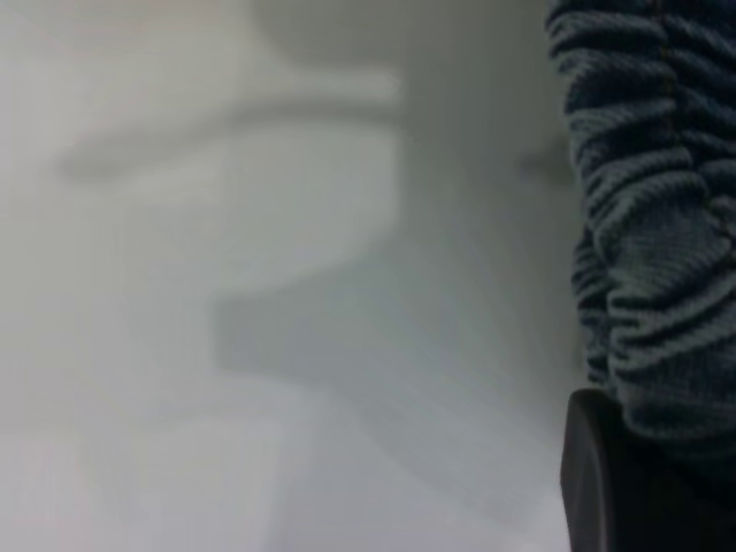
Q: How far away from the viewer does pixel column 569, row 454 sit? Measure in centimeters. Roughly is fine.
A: 13 centimeters.
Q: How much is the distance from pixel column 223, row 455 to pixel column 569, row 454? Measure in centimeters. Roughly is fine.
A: 9 centimeters.
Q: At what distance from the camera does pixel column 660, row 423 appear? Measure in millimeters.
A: 105 millimeters.
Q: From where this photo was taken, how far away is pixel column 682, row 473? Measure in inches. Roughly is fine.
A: 4 inches.
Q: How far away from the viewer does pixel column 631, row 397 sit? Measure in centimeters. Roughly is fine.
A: 11 centimeters.
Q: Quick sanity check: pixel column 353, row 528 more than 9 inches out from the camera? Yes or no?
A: No.
